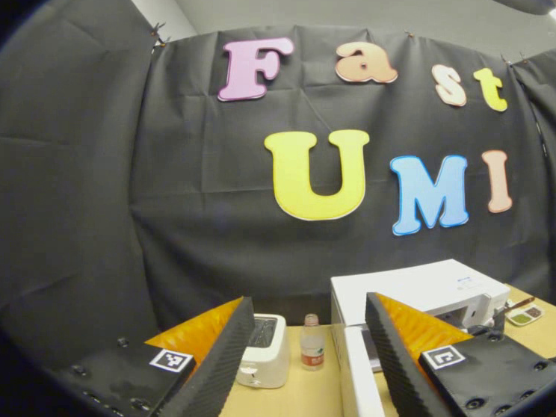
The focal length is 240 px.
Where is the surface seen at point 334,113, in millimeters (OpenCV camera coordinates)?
(194, -384, 768)

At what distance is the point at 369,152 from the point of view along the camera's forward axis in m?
0.77

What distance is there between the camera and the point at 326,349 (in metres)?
0.63

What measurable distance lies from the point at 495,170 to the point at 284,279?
1044mm

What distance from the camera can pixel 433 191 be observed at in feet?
2.47

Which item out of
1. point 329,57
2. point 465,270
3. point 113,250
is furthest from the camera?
point 329,57

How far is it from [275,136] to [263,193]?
22.4cm

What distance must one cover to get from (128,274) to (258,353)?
1.829ft

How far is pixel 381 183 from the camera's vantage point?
76.2 centimetres

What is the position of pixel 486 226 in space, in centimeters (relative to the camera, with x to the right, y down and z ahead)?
(88.2, 11.0, 73.7)

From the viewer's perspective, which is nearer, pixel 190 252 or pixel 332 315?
pixel 332 315

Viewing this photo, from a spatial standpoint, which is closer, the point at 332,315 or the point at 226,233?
the point at 332,315

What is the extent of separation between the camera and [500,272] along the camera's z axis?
711mm

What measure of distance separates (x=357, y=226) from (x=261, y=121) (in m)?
0.53

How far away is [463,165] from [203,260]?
1079mm

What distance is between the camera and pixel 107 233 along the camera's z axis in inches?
25.05

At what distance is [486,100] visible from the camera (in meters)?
0.71

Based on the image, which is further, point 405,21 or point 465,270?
point 405,21

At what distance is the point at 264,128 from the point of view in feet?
2.54

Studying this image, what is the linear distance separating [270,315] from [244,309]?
0.56 meters

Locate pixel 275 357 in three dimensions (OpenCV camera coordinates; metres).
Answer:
(-0.019, 0.374, 0.432)

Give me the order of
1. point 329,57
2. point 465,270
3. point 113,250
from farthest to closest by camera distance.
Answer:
1. point 329,57
2. point 113,250
3. point 465,270

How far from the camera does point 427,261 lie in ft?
2.50
